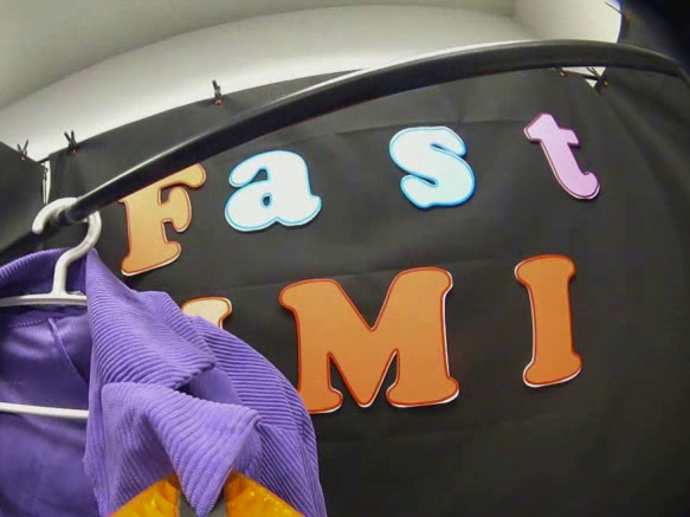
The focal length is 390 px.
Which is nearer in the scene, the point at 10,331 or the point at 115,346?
the point at 115,346

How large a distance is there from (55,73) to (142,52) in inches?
27.65

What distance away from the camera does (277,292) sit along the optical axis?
0.841 m

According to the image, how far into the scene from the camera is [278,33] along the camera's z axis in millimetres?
1911

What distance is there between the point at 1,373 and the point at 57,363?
0.184 ft

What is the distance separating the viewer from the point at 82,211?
0.248 m

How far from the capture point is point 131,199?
983mm

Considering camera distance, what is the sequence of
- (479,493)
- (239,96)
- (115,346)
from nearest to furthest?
(115,346) → (479,493) → (239,96)

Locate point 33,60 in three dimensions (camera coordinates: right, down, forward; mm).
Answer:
(-1818, -1661, 1588)

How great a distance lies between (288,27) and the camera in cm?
193.3

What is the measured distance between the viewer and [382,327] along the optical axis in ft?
2.617

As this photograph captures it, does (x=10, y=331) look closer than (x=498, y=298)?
Yes

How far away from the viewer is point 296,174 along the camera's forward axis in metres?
0.950

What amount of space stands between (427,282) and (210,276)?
0.511 meters

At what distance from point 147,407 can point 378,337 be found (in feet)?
2.308

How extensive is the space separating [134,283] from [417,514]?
984 millimetres

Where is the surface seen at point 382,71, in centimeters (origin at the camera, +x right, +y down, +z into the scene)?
(2.9, -10.5, 17.2)

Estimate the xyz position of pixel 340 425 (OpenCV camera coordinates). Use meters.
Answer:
(0.014, 0.396, 0.747)

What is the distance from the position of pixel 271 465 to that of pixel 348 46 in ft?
7.214

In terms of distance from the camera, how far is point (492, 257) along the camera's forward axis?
32.71 inches

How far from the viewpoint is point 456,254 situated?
837mm

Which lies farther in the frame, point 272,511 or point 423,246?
point 423,246

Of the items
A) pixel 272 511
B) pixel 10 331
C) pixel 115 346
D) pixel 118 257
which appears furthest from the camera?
pixel 118 257
